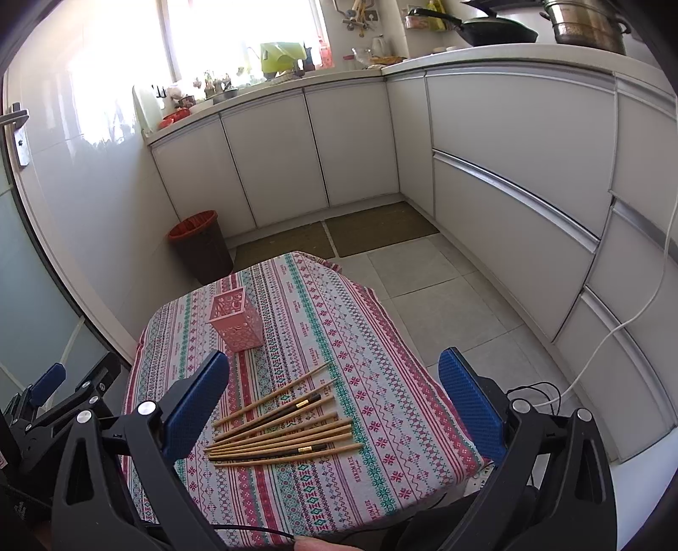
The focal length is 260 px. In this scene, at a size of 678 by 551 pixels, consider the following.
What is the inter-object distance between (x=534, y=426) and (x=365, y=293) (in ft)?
1.69

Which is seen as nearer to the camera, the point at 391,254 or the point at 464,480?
the point at 464,480

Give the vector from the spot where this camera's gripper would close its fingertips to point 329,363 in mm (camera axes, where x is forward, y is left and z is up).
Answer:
(309, 10, -108)

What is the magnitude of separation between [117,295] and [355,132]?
122.9 centimetres

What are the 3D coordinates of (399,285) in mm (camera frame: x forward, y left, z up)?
(935, -237, -19)

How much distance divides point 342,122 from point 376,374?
3.743 ft

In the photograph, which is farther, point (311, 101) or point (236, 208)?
point (236, 208)

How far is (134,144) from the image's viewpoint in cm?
78.9

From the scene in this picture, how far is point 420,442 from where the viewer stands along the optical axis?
0.30 metres

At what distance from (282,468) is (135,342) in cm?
56.0

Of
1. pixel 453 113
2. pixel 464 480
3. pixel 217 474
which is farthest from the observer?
pixel 453 113

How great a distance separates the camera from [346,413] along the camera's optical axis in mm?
362

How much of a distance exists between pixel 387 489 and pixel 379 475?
0.081 ft

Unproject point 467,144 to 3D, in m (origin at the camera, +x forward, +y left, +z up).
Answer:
(0.660, -0.413, 0.424)

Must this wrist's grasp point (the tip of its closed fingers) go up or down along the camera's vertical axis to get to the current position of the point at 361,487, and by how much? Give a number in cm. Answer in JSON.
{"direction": "down", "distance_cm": 23.9}

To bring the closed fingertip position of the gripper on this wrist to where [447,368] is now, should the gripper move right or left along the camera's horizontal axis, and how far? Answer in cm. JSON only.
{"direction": "right", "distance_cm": 4.8}

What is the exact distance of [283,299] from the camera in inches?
23.42

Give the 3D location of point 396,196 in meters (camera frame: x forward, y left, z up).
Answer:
(1.398, -0.348, 0.472)

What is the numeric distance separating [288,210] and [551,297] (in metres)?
1.23

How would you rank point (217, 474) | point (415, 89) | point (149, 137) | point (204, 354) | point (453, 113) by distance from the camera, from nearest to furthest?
1. point (217, 474)
2. point (204, 354)
3. point (453, 113)
4. point (415, 89)
5. point (149, 137)

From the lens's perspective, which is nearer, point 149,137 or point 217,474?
point 217,474

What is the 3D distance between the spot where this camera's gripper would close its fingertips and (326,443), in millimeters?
283

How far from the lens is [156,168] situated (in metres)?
1.00

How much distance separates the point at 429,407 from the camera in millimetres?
337

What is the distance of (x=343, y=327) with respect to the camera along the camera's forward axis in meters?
0.50

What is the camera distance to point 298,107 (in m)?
1.01

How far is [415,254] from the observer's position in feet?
3.47
